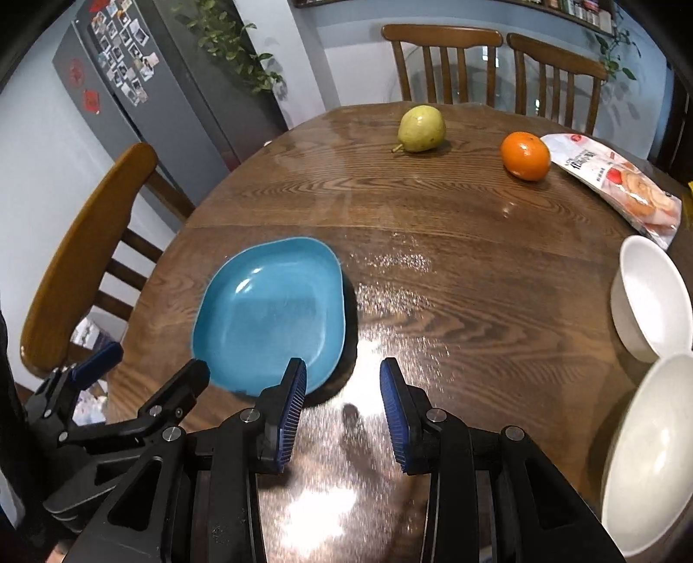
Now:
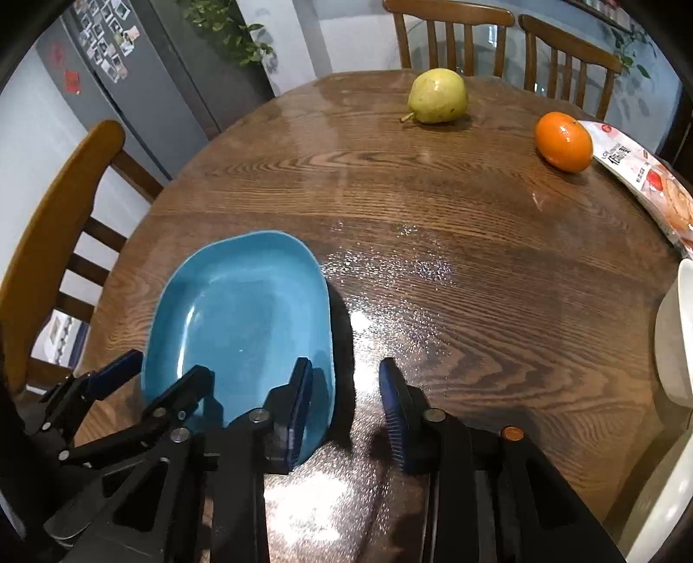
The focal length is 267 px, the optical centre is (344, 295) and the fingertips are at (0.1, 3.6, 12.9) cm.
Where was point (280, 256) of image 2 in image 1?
[306, 255]
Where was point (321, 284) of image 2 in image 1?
[337, 273]
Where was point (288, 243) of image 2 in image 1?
[312, 245]
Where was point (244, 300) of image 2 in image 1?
[276, 286]
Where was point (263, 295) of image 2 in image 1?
[292, 284]
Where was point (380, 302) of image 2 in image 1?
[373, 283]
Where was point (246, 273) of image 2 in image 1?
[278, 268]
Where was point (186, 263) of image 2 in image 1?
[228, 263]
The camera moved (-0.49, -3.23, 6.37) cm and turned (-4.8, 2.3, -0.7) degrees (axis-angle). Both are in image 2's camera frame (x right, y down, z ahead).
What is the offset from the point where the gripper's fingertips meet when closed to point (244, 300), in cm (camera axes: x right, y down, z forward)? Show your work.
Same point in image 1: (276, 286)
Lens distortion: small
Without the rotation = (276, 286) rotated by (4.8, -2.3, 0.7) degrees = (264, 262)
Disparity in y = 262 - 300 = -38 px
Pixels from centre = 262 - 295 = -33 px
Depth = (focal length * move down - pixels from centre * move ahead) / disparity = (267 * (-3.23) - (-33) * 6.37) / (-38) = (-862.41 - (-210.21)) / (-38) = -652.2 / (-38) = 17.2 cm
Right of the camera ≈ -6.7 cm
Down from the camera ≈ 0.3 cm
Offset = (right, down, depth) - fingertips = (-6.7, 0.3, 17.2) - (0.1, 3.6, 12.9) = (-6.8, -3.3, 4.3) cm
If I closed now, would that point be between the fingertips? no
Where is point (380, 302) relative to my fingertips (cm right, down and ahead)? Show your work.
Same point in image 1: (373, 283)
Lens distortion: small
Without the rotation = (373, 283) rotated by (4.8, -2.3, 0.7) degrees = (363, 261)
Disparity in y = 261 - 302 = -41 px
Pixels from centre = 261 - 295 = -34 px
Depth = (focal length * move down - pixels from centre * move ahead) / disparity = (267 * (-3.23) - (-34) * 6.37) / (-41) = (-862.41 - (-216.58)) / (-41) = -645.83 / (-41) = 15.8 cm
Right of the camera = (x - centre x) * depth / focal length = (380 - 344) * 15.8 / 267 = 2.1 cm
Down from the camera = (y - centre y) * depth / focal length = (302 - 295) * 15.8 / 267 = 0.4 cm
Offset = (right, down, depth) - fingertips = (2.1, 0.4, 15.8) - (0.1, 3.6, 12.9) = (2.0, -3.2, 2.9) cm
If I closed now, would that point be between the fingertips? no
